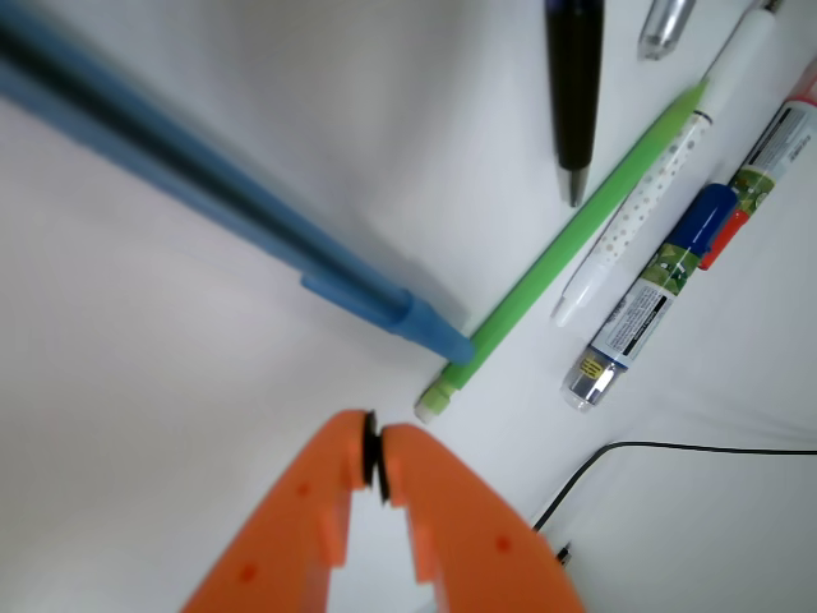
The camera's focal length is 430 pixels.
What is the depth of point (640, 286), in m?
0.224
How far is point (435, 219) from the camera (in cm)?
9.9
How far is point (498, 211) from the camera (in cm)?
11.4
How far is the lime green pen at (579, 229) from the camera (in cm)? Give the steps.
Actual size ≈ 15.0 cm
Opposite edges: (420, 417), (705, 82)
Size in pixels = √((705 − 420)² + (417 − 82)²) = 440 px
Depth = focal length × actual size / size in pixels = 430 × 15.0 / 440 = 14.7 cm
